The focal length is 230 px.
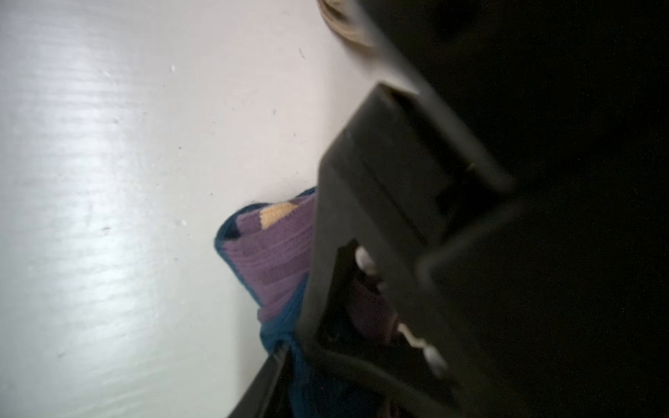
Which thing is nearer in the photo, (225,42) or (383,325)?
(383,325)

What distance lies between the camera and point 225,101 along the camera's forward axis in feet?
0.320

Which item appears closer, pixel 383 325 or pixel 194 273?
pixel 383 325

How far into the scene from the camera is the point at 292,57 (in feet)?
0.352

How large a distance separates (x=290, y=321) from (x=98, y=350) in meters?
0.072

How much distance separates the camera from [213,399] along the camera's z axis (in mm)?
102

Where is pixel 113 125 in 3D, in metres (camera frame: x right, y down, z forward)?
(-0.082, -0.026, 0.084)

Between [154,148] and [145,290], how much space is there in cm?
5.1

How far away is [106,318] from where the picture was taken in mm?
87

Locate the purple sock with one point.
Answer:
[271,260]

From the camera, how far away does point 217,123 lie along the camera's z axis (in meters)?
0.097

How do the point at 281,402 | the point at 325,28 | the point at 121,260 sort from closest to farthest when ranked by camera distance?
the point at 281,402
the point at 121,260
the point at 325,28

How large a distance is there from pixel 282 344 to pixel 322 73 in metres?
0.111

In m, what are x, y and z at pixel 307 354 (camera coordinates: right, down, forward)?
(-0.012, 0.047, 0.078)

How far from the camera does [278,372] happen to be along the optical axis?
0.071 metres

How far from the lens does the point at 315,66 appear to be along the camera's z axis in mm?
112

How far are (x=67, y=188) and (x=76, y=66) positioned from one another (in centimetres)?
3.9

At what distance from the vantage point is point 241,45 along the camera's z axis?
0.099 metres
